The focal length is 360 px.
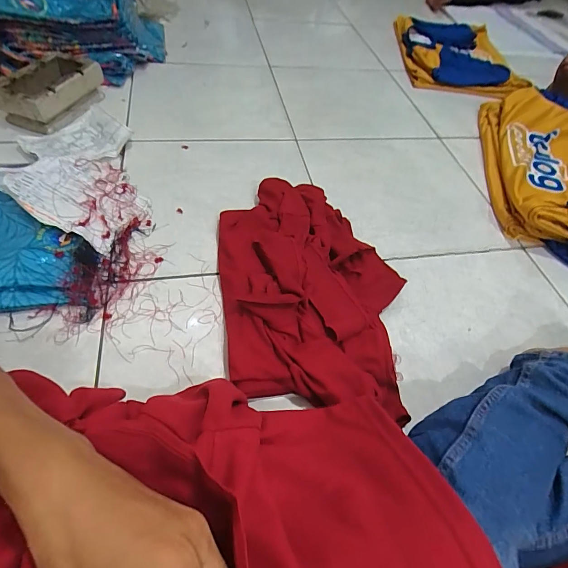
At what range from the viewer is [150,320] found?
552 millimetres

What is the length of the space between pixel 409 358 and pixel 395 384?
0.196 ft

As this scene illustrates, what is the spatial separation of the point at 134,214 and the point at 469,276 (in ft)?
2.024

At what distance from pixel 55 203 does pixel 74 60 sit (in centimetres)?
48.8

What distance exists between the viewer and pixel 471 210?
0.731m

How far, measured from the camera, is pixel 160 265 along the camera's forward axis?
0.616m

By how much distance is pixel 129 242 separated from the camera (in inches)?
24.86

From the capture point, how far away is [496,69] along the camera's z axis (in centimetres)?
97.4

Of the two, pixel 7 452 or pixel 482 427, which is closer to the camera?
pixel 7 452

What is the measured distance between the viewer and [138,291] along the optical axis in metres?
0.584

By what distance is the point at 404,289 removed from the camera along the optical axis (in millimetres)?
609

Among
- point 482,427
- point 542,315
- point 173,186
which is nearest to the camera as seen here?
point 482,427

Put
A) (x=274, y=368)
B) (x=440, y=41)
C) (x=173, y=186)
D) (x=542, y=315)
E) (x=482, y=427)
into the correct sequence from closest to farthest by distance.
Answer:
(x=482, y=427)
(x=274, y=368)
(x=542, y=315)
(x=173, y=186)
(x=440, y=41)

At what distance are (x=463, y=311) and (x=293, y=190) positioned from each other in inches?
14.97

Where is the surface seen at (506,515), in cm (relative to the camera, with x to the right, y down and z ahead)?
(18.5, 19.3, 29.9)

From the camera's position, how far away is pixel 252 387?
47.9 cm

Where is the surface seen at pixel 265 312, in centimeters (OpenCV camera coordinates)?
(-2.8, 4.3, 53.7)

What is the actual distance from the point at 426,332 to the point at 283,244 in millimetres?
275

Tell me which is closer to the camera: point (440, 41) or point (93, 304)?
point (93, 304)

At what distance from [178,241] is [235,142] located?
12.80 inches

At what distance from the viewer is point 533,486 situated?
0.331 m

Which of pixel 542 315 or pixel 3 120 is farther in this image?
pixel 3 120

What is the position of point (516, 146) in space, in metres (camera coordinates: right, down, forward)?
(0.509, -0.302, 0.787)
